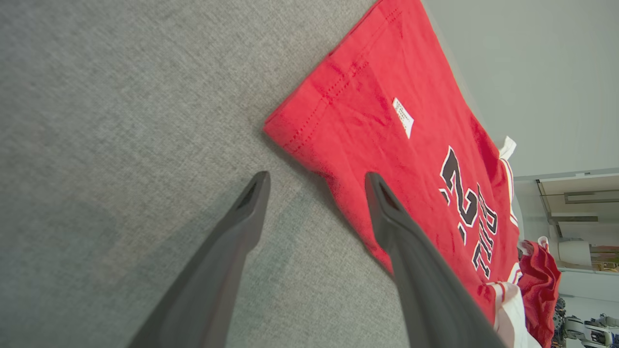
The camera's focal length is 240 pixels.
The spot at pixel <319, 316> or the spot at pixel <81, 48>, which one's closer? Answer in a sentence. The spot at pixel <81, 48> is in front.
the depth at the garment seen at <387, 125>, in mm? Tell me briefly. Roughly 157 millimeters from the viewpoint.
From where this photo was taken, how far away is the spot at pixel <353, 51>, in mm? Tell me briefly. Roughly 151 millimeters.
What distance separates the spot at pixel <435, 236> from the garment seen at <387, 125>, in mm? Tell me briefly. Approximately 97 millimeters.
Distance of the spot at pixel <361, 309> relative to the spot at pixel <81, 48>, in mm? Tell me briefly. About 194 millimeters.
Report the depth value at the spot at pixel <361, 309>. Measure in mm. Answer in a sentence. I'd estimate 155 millimeters.
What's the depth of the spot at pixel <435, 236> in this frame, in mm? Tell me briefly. 182 millimeters.
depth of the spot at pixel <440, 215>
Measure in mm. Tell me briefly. Roughly 186 millimeters.
